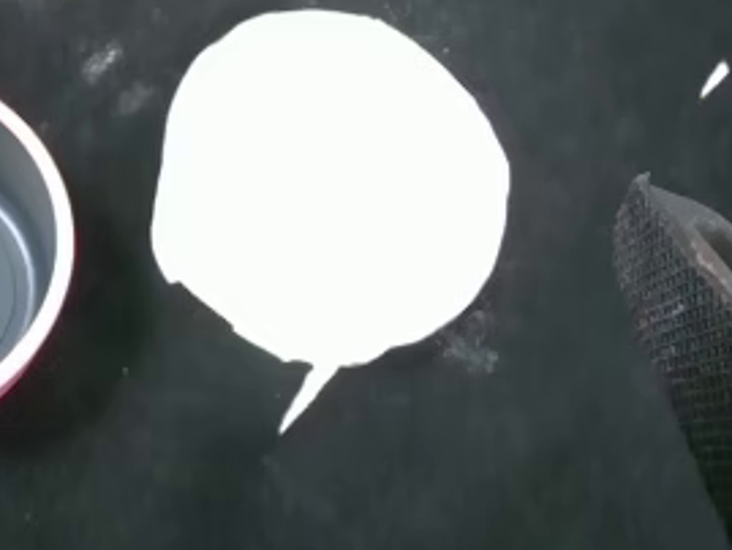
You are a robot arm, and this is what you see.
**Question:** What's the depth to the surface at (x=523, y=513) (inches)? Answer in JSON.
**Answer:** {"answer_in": 11.1}

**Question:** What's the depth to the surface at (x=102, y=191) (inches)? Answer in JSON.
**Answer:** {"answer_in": 10.2}

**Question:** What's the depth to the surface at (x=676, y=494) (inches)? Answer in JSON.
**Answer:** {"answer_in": 12.0}

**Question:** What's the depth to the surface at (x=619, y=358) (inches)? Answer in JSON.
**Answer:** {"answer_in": 12.3}

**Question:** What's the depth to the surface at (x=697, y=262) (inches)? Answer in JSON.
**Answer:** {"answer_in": 4.3}

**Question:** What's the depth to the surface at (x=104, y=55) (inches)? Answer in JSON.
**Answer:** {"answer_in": 10.6}

